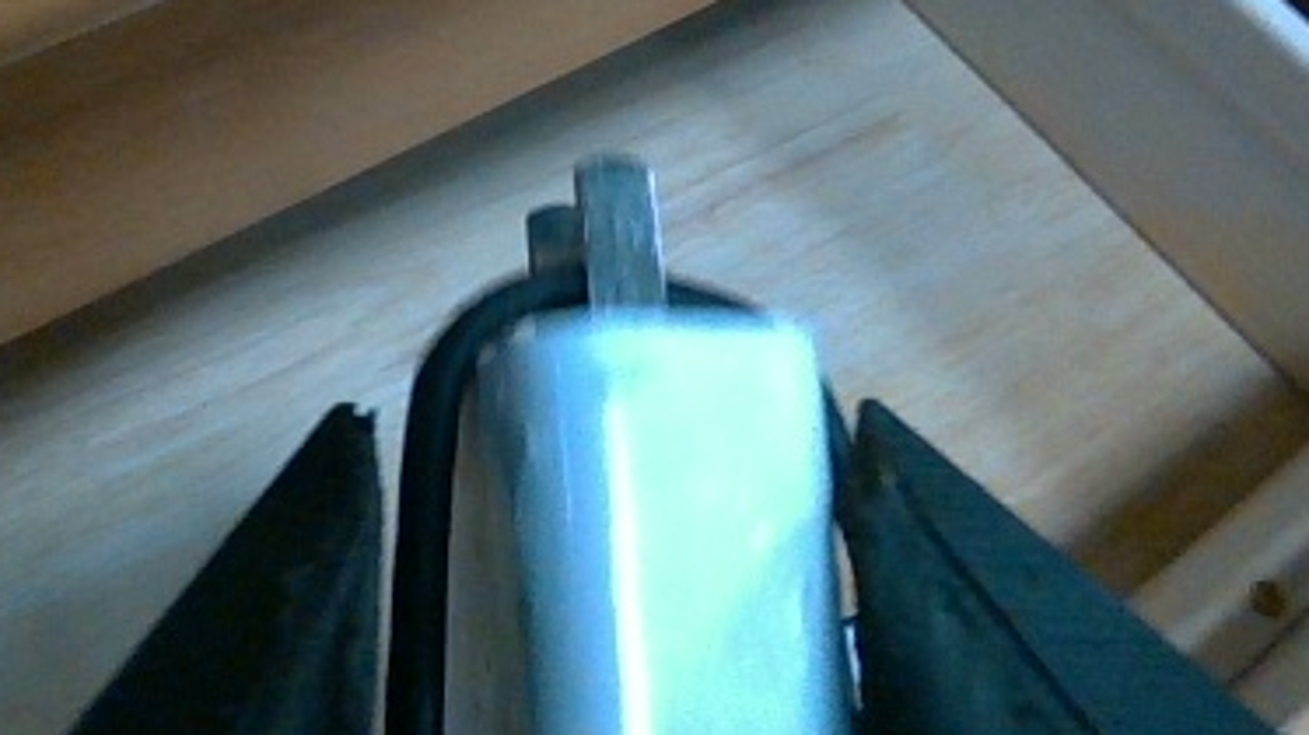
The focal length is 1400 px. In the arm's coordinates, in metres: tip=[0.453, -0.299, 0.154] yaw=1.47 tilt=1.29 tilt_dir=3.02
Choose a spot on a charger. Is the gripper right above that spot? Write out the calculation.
Charger: pixel (652, 698)
Spot straight below the gripper: (579, 482)
Offset right in the image ≈ 0.002 m
Offset up in the image ≈ -0.020 m
Image right, in the arm's axes = (cos(yaw), sin(yaw)) = (cos(1.47), sin(1.47)) = (0.101, 0.995)
Image up, in the arm's axes = (-sin(yaw), cos(yaw)) = (-0.995, 0.101)
Move = offset right · image right + offset up · image up = 0.002 · (0.101, 0.995) + (-0.020) · (-0.995, 0.101) = (0.020, 0.000) m
Goal = tip + move = (0.453, -0.299) + (0.020, 0.000) = (0.473, -0.299) m
Distance to move = √(0.020² + 0.000²) = 0.02000 m
Lined up (within 0.02 m)? 0.02000 ≥ 0.02, so no
